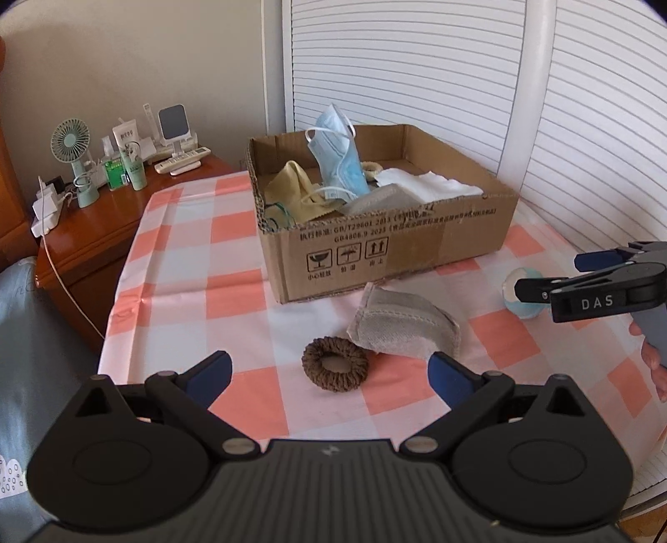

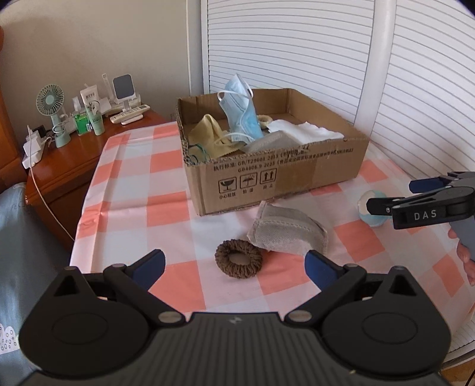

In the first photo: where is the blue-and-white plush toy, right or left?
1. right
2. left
1.
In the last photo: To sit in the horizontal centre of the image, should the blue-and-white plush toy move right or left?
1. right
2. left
2.
